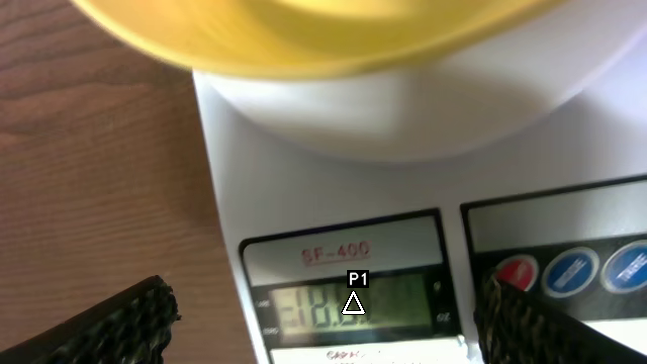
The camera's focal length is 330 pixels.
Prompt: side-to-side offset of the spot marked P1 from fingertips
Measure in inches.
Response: 0.4 inches to the right.

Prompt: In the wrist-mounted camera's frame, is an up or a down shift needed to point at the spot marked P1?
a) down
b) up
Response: a

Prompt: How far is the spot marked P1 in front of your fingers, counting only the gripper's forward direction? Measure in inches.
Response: 0.3 inches.

